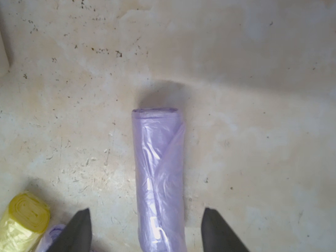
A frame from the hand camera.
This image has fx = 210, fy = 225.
side offset from the fingertips to the lone lilac roll at (158, 181)	0.006 metres right
forward reach from the jaw tips to the lone lilac roll at (158, 181)	0.042 metres
